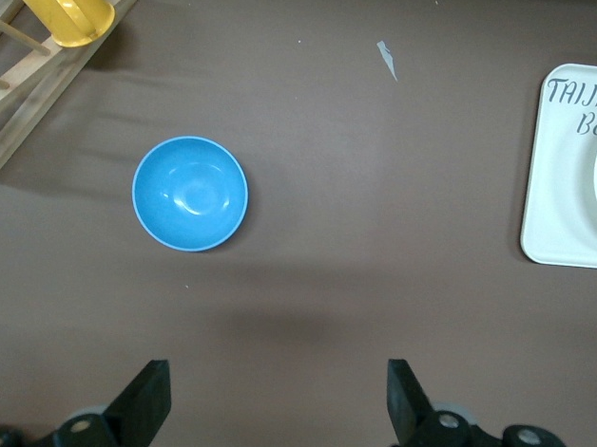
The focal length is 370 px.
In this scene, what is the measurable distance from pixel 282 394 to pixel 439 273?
27.1cm

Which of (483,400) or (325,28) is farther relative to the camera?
(483,400)

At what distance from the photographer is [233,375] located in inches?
19.64

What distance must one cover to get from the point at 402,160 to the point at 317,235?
150mm

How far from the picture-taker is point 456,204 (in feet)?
1.606

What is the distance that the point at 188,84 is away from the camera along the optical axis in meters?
0.472

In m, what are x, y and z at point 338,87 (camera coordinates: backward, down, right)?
(-0.476, -0.175, 0.052)

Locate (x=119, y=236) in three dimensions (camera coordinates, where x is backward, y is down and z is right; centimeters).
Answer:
(-48.3, 1.8, -23.5)

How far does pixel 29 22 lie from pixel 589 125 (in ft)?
2.402

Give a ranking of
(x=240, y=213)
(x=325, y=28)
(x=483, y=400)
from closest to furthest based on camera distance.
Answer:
(x=240, y=213) < (x=325, y=28) < (x=483, y=400)

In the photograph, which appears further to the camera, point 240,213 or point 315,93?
point 315,93

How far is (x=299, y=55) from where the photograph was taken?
0.472 meters

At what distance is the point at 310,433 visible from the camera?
0.506 m

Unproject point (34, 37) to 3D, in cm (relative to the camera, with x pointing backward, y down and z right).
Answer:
(-46.5, -23.3, -33.0)

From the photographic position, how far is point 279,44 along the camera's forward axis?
1.545 ft

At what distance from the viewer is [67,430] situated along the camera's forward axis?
4.00 inches

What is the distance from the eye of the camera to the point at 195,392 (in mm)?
499

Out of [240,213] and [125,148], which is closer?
[240,213]

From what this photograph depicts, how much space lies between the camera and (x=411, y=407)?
113 mm

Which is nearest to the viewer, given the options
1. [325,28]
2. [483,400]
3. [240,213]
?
[240,213]

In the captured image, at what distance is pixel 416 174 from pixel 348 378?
0.293 m

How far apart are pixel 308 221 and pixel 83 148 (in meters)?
0.305

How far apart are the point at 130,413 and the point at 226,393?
42.3cm
